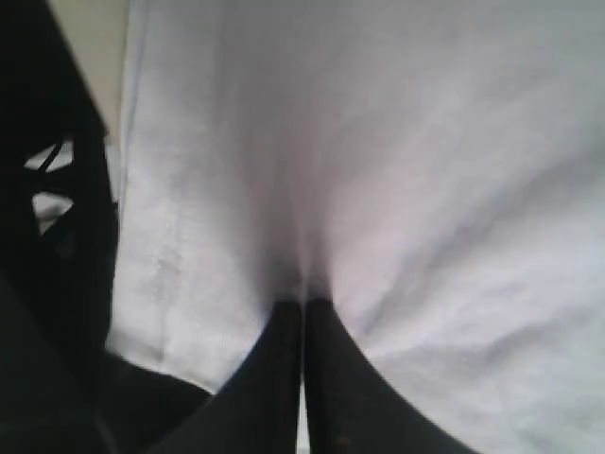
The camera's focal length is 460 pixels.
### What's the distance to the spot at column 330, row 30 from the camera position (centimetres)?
Approximately 10.3 cm.

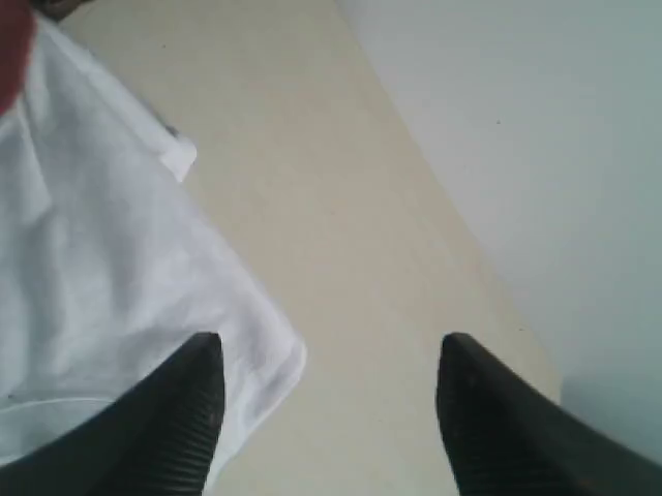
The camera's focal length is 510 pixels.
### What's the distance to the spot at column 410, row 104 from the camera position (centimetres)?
Approximately 47.4 cm.

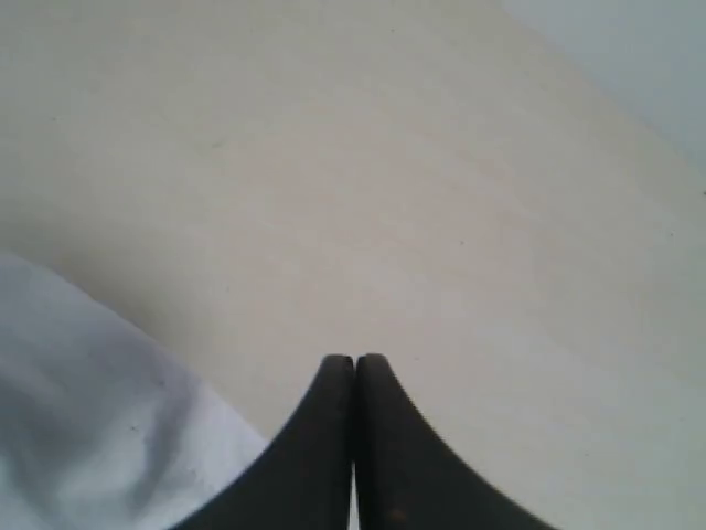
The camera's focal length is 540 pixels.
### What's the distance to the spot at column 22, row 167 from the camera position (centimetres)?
Approximately 13.8 cm.

